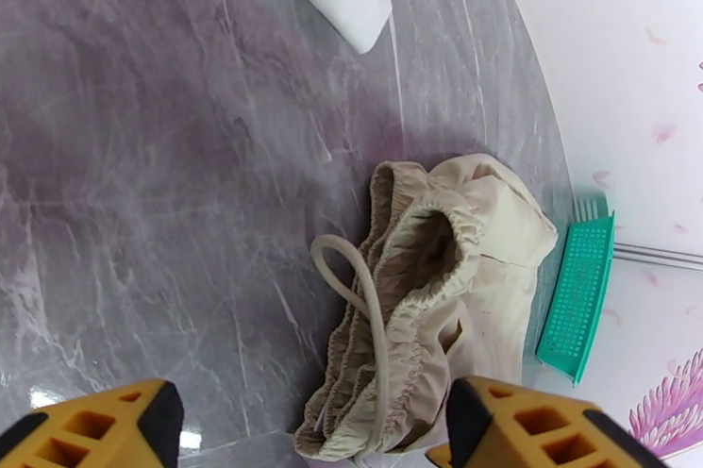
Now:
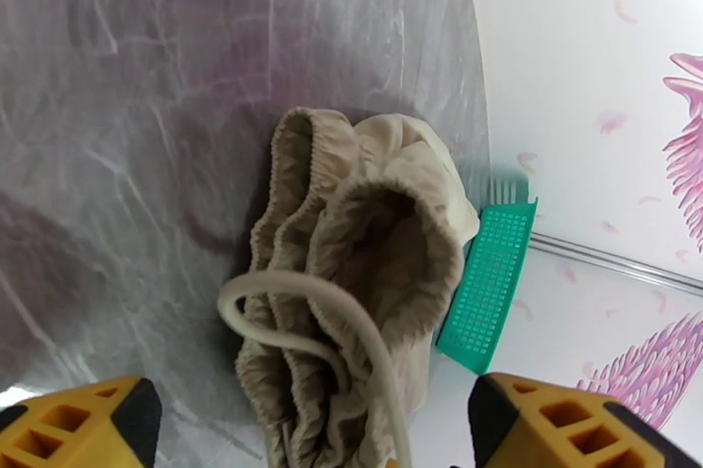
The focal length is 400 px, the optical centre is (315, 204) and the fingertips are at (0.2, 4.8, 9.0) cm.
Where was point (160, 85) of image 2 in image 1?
[353, 174]
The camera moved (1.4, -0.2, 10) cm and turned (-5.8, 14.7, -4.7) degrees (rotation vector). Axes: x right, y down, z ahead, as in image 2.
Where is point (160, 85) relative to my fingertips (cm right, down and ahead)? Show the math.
Same point in image 1: (353, 174)
Lens distortion: too large to triangulate
Depth ≈ 10.6 cm
Right of the camera ≈ -4.5 cm
Down from the camera ≈ -3.5 cm
Offset = (right, down, depth) − fingertips = (-4.5, -3.5, 10.6) − (0.2, 4.8, 9.0) = (-4.7, -8.3, 1.6) cm
Between the fingers? no
